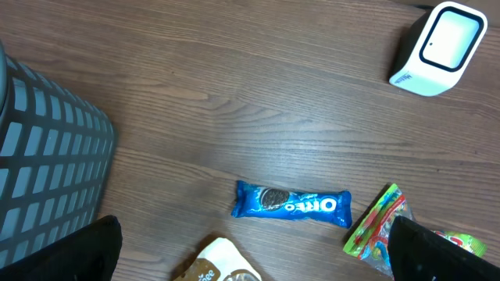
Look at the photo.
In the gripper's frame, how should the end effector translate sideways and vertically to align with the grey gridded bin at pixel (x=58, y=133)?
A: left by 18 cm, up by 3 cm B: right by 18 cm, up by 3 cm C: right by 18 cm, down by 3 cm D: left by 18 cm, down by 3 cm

D

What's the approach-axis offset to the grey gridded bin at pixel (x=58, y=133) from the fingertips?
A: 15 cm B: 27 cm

A

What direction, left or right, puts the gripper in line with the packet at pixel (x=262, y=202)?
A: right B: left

A

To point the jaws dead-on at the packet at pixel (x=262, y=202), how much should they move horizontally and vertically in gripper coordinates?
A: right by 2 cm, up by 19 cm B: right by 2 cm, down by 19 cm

B

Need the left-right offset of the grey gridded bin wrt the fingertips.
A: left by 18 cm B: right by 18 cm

A

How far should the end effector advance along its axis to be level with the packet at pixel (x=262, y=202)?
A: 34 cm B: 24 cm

B

